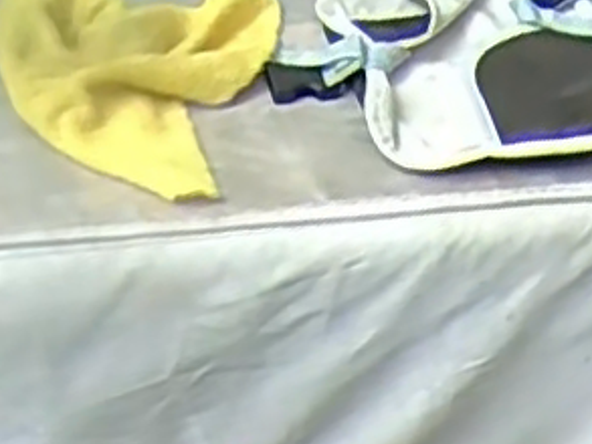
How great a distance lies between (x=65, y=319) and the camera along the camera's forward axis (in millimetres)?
585

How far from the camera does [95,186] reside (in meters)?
0.61

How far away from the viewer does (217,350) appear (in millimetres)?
606

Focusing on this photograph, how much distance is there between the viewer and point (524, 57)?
71.7 centimetres

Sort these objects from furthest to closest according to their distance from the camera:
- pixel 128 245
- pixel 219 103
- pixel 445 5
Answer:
pixel 445 5
pixel 219 103
pixel 128 245

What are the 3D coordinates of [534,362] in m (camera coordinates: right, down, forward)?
(0.139, 0.082, 0.676)

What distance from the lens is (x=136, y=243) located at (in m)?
0.59

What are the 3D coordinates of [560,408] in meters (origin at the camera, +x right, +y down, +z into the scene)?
(0.162, 0.115, 0.711)

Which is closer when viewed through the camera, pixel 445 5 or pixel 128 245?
pixel 128 245

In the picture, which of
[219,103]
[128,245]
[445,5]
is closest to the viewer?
[128,245]

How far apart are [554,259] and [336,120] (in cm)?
15.1

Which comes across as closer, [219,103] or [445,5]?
[219,103]

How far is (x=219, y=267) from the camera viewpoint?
1.930 feet

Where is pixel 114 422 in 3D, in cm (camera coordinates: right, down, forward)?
(-9.9, 11.0, 61.3)

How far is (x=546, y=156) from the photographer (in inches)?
25.14

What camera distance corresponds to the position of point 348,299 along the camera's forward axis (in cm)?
61.0

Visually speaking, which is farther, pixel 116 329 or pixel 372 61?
pixel 372 61

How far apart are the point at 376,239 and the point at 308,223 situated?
0.04 m

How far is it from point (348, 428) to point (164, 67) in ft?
0.78

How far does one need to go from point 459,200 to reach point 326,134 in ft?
0.31

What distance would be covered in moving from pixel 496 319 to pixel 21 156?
0.28 meters

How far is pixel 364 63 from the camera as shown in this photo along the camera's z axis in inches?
26.66

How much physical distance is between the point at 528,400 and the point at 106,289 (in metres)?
0.27
